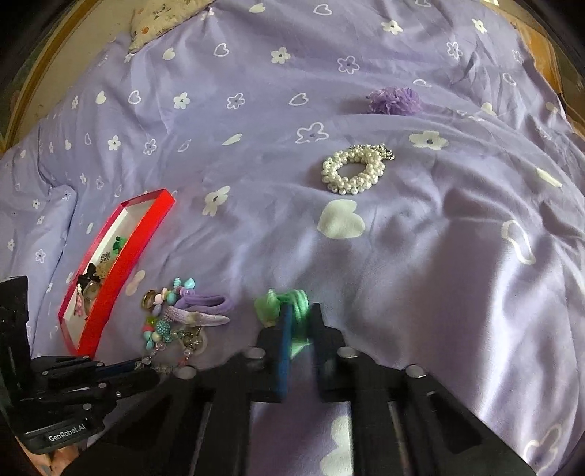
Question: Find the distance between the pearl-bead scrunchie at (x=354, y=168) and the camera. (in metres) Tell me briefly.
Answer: Its depth is about 0.195 meters.

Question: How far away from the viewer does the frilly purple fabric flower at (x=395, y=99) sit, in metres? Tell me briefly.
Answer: Depth: 0.225 meters.

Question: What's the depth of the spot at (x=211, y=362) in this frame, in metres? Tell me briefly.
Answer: About 0.125 meters.

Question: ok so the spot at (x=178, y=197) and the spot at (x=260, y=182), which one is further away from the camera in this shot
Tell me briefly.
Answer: the spot at (x=178, y=197)

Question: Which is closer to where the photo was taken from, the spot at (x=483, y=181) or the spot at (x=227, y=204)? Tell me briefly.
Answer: Pretty sure it's the spot at (x=483, y=181).

